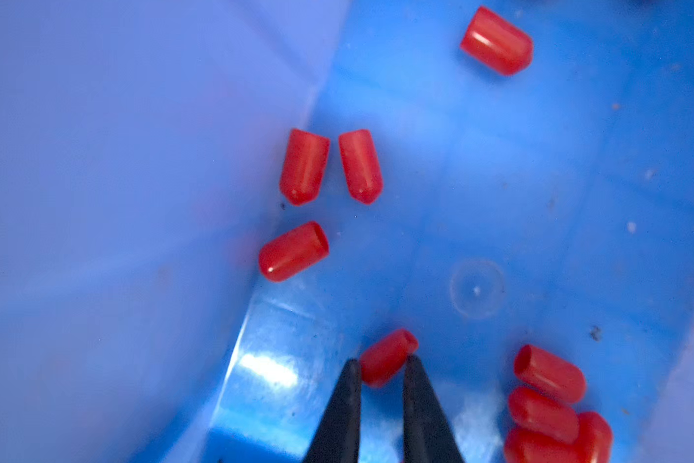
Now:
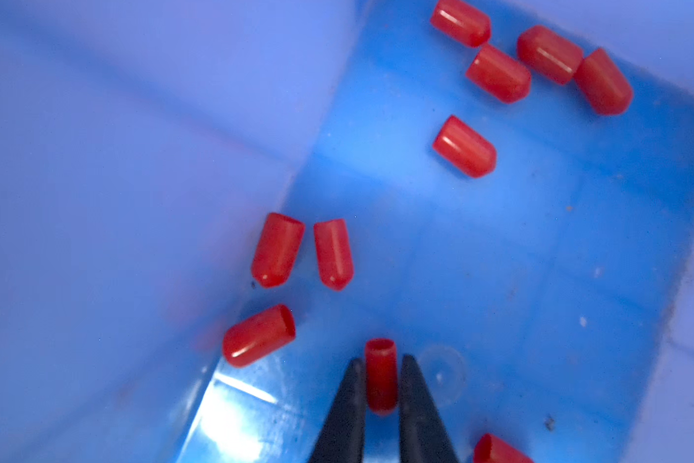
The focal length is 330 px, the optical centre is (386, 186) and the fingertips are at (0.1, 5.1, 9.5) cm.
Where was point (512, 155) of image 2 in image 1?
[550, 50]
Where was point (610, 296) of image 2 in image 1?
[662, 200]
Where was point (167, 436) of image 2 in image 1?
[210, 344]
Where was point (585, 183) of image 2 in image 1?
[634, 77]
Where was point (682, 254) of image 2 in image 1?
out of view
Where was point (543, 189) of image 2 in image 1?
[586, 87]
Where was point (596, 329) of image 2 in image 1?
[646, 236]
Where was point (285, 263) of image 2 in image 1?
[312, 180]
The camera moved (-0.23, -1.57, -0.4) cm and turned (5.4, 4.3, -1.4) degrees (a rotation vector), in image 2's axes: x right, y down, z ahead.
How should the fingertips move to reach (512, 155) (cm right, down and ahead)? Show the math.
Same point in image 1: (550, 50)
Lens distortion: small, but non-square pixels can throw off triangulation
Depth by eye ≈ 10.6 cm
Right of the camera = (x - centre x) · depth / focal length = (512 - 386) · 10.6 / 330 = 4.0 cm
Down from the camera = (y - centre y) · depth / focal length = (155 - 186) · 10.6 / 330 = -1.0 cm
Offset = (right, down, depth) - fingertips = (4.0, -1.0, 10.6) - (0.1, 5.1, 9.5) = (3.9, -6.1, 1.1) cm
Would the fingertips close on that exact spot? no
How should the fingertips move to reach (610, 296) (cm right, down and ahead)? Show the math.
Same point in image 1: (662, 200)
Lens distortion: small, but non-square pixels can throw off triangulation
Depth by eye ≈ 10.6 cm
Right of the camera ≈ 7.2 cm
Down from the camera ≈ 3.3 cm
Offset = (right, down, depth) - fingertips = (7.2, 3.3, 10.6) - (0.1, 5.1, 9.5) = (7.1, -1.8, 1.1) cm
Would the fingertips close on that exact spot? no
